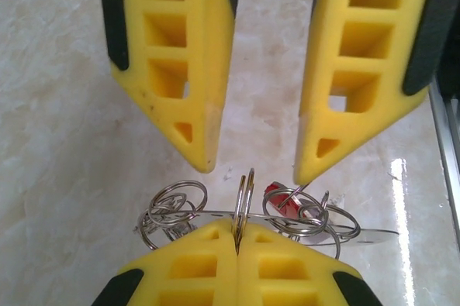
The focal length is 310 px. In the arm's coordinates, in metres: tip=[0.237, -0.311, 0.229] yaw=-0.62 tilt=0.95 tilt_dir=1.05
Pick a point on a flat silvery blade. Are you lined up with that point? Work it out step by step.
Flat silvery blade: pixel (373, 233)
Spot straight below the gripper: (267, 271)
Offset right in the picture ≈ 0.101 m
Offset up in the picture ≈ 0.031 m
Picture right, in the arm's axes = (cos(yaw), sin(yaw)) = (cos(-0.62), sin(-0.62)) = (0.814, -0.581)
Picture up, in the arm's axes = (-sin(yaw), cos(yaw)) = (0.581, 0.814)
Move = offset right * picture right + offset up * picture up = 0.101 * (0.814, -0.581) + 0.031 * (0.581, 0.814) = (0.100, -0.033) m
Goal = tip + move = (0.237, -0.311) + (0.100, -0.033) = (0.337, -0.344) m
Distance to move = sqrt(0.100^2 + (-0.033)^2) = 0.105 m
Lined up (within 0.02 m)? 0.105 >= 0.02, so no
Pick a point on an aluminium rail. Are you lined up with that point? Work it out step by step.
Aluminium rail: pixel (458, 171)
Spot straight below the gripper: (267, 271)
Offset right in the picture ≈ 0.191 m
Offset up in the picture ≈ 0.089 m
Picture right, in the arm's axes = (cos(yaw), sin(yaw)) = (cos(-0.62), sin(-0.62)) = (0.814, -0.581)
Picture up, in the arm's axes = (-sin(yaw), cos(yaw)) = (0.581, 0.814)
Move = offset right * picture right + offset up * picture up = 0.191 * (0.814, -0.581) + 0.089 * (0.581, 0.814) = (0.207, -0.039) m
Goal = tip + move = (0.237, -0.311) + (0.207, -0.039) = (0.444, -0.350) m
Distance to move = sqrt(0.207^2 + (-0.039)^2) = 0.211 m
Lined up (within 0.02 m)? 0.211 >= 0.02, so no
